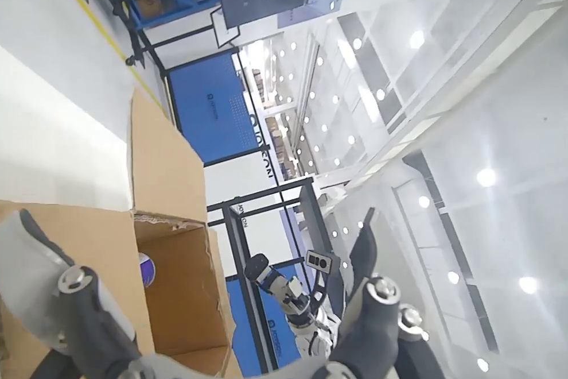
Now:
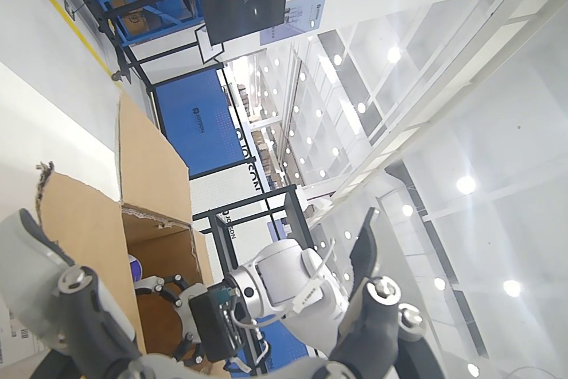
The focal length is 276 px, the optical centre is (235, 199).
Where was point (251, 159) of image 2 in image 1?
[265, 147]
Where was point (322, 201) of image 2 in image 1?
[335, 190]
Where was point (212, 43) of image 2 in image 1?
[228, 26]
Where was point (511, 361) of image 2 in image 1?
[522, 358]
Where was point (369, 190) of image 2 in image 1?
[385, 180]
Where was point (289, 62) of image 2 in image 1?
[306, 46]
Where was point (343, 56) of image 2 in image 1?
[363, 40]
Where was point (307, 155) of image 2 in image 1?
[321, 143]
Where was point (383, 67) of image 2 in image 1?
[405, 52]
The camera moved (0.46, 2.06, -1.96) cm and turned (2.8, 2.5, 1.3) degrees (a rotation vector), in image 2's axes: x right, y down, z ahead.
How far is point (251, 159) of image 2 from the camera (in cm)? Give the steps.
Match in image 1: (265, 147)
Lens distortion: small
Corrected for the turn = (265, 147) rotated by (-2.8, -2.5, -1.3) degrees = (252, 160)
Disparity in x = 252 − 251 = 1 px, too small to triangulate
Depth by eye ≈ 329.3 cm
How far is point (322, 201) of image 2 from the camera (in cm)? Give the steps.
Match in image 1: (335, 190)
Lens distortion: small
Corrected for the turn = (335, 190) rotated by (-2.8, -2.5, -1.3) degrees = (321, 201)
Disparity in x = 321 − 322 = -1 px, too small to triangulate
Depth by eye ≈ 602.3 cm
